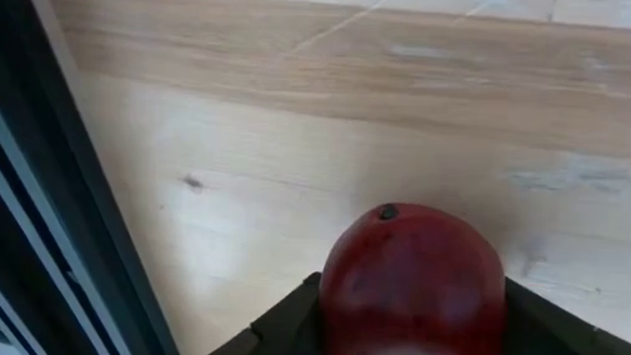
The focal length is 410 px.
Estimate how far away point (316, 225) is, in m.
0.117
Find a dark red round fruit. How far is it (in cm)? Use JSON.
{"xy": [414, 303], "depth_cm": 8.4}
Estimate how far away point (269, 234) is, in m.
0.125
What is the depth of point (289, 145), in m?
0.103
